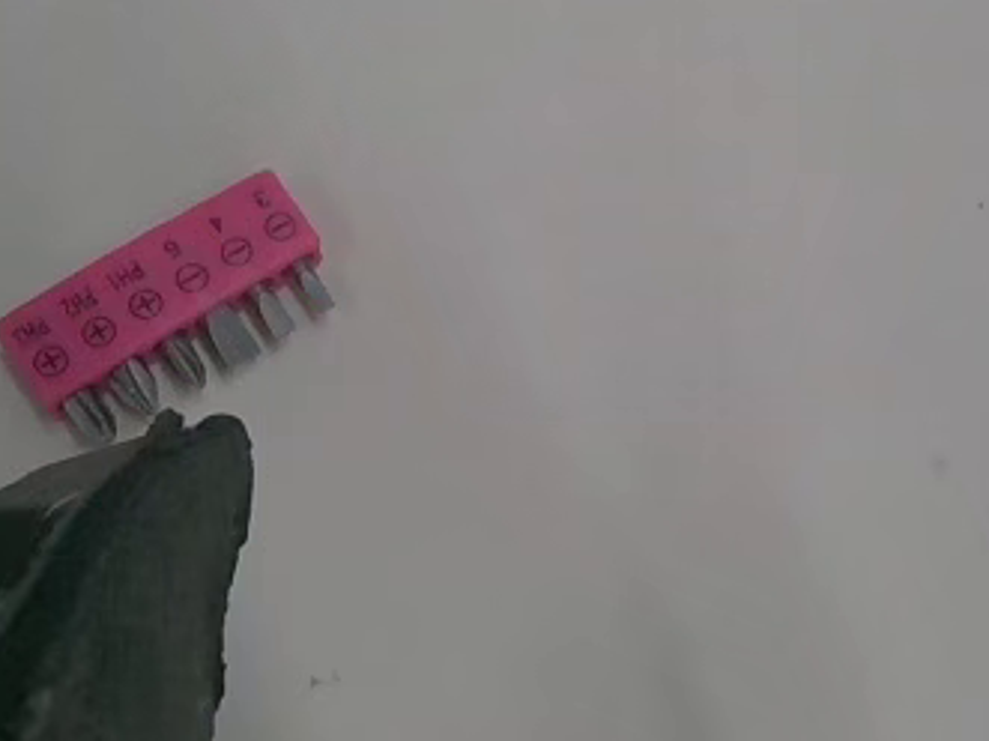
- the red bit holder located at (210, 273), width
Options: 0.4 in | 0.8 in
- 0.8 in
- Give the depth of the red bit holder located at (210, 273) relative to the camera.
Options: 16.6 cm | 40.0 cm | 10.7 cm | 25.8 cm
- 16.6 cm
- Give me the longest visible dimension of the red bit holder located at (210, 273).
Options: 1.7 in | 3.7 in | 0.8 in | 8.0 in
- 1.7 in
